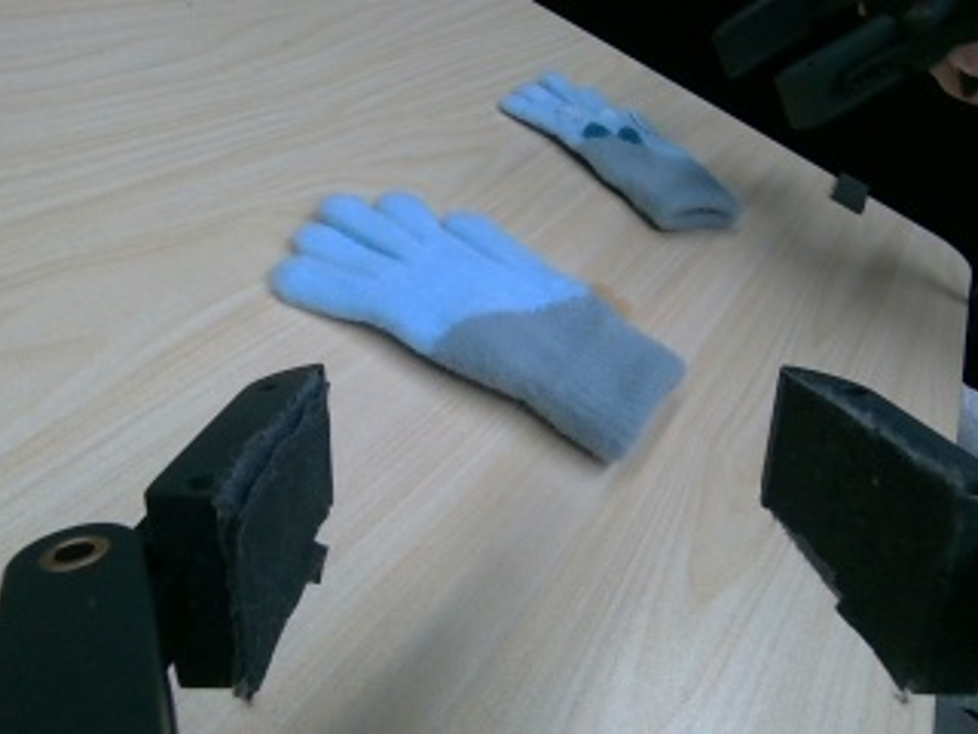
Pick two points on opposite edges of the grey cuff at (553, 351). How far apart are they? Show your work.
Physical size ~ 5.7 cm
Edges: (494, 316), (651, 410)
Apparent size = sqrt((651 - 494)**2 + (410 - 316)**2) = 183 px
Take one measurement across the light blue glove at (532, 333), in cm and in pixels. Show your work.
Physical size ~ 13.0 cm
Edges: (314, 223), (660, 398)
Apparent size = sqrt((660 - 314)**2 + (398 - 223)**2) = 388 px
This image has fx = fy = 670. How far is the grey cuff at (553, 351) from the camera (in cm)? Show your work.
Depth = focal length * physical size / apparent size = 670 * 5.7 / 183 = 20.9 cm
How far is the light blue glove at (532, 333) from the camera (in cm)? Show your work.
Depth = focal length * physical size / apparent size = 670 * 13.0 / 388 = 22.4 cm
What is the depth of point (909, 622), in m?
0.072
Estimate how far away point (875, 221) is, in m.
0.405
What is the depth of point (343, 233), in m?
0.232
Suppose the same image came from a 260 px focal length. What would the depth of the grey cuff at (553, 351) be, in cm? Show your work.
Depth = focal length * physical size / apparent size = 260 * 5.7 / 183 = 8.1 cm
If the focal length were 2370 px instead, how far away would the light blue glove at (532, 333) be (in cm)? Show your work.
Depth = focal length * physical size / apparent size = 2370 * 13.0 / 388 = 79.4 cm
